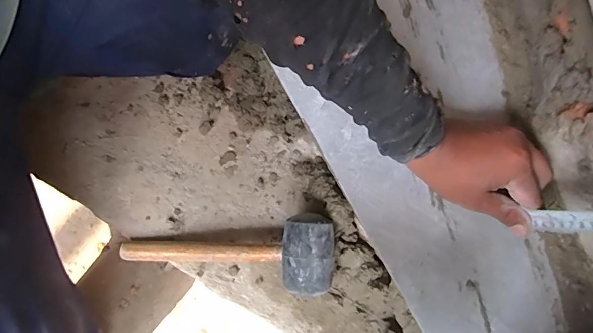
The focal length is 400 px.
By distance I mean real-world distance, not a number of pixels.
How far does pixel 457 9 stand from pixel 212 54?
12.43 inches

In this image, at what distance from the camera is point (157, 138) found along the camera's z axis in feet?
2.054

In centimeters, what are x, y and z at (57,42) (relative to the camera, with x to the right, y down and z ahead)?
(-26.3, -13.7, 44.1)

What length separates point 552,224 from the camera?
345 millimetres

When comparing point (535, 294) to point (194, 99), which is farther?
point (194, 99)

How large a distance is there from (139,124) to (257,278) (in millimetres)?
301

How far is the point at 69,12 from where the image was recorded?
1.415ft

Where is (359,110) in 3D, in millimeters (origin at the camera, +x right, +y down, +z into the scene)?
(51, -45, 328)

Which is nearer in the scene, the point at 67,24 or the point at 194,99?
the point at 67,24

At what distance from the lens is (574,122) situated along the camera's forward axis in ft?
1.135

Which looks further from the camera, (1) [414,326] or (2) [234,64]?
(2) [234,64]

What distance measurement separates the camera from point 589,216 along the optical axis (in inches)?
12.05

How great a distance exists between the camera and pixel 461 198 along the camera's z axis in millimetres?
361

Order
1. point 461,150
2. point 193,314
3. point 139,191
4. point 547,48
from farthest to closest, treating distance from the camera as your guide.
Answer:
1. point 193,314
2. point 139,191
3. point 547,48
4. point 461,150

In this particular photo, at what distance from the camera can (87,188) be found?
1.987ft

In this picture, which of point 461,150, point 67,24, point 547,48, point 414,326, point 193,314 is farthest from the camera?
point 193,314

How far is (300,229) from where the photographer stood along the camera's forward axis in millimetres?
518

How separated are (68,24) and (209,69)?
0.189 meters

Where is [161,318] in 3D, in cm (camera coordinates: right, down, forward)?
(-24.6, 27.7, 73.2)

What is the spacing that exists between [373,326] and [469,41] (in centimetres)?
39.0

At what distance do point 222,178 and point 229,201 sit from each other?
0.037 metres

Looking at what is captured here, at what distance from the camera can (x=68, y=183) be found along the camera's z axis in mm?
611

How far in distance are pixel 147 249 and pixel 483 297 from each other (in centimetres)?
42.7
